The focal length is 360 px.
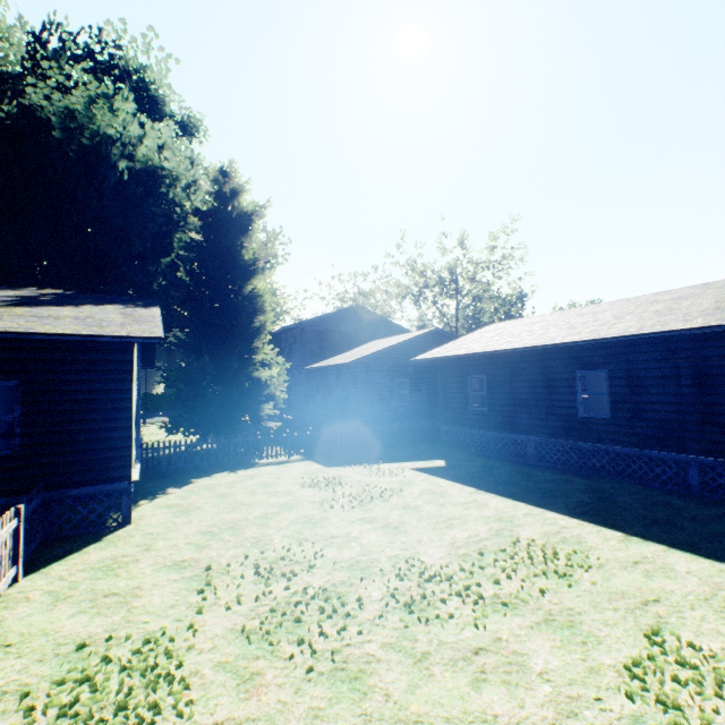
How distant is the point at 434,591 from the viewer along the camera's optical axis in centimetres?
564

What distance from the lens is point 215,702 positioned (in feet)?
12.4

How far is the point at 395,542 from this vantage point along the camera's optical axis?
752 cm

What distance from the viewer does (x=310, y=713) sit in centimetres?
364

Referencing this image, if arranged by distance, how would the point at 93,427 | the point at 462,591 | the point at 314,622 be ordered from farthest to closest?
1. the point at 93,427
2. the point at 462,591
3. the point at 314,622

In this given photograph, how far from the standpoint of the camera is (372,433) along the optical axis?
744 inches

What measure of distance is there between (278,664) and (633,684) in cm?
393

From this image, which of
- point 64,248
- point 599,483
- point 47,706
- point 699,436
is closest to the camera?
point 47,706

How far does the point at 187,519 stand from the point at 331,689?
663cm

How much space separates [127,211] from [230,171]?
24.5ft

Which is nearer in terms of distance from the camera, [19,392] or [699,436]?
[19,392]

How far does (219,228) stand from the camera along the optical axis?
62.2 ft

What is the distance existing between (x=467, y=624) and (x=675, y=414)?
9.49 m

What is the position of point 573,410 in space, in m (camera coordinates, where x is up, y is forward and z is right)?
(-1.70, 12.81, 7.47)

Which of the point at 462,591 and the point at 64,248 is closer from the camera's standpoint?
the point at 462,591

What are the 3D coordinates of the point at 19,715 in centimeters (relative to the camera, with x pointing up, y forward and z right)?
(-360, 370, -350)

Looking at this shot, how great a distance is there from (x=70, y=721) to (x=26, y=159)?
22.5m

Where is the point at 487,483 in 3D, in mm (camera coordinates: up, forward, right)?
(-3900, 11719, 4047)

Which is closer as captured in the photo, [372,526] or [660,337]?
[372,526]

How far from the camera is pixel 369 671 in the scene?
13.6 feet

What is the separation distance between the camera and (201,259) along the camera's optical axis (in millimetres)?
19000

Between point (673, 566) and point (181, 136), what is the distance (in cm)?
3742

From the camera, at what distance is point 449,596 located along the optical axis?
5.46 m
